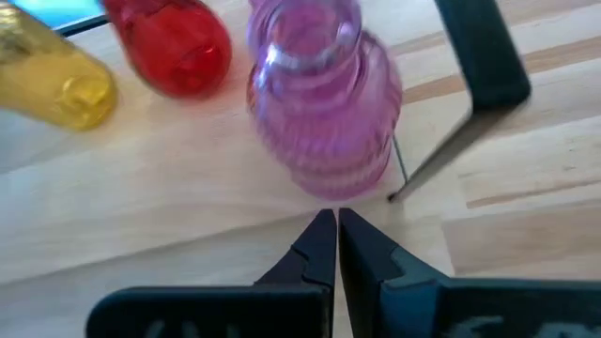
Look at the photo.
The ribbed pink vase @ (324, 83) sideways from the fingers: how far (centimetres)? left by 0.6 centimetres
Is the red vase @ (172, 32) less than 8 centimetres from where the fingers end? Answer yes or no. no
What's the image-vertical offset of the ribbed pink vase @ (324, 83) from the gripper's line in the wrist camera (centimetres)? up by 4.8 centimetres
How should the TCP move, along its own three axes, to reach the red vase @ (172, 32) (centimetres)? left by 8.9 centimetres / up by 6.8 centimetres / forward by 9.6 centimetres
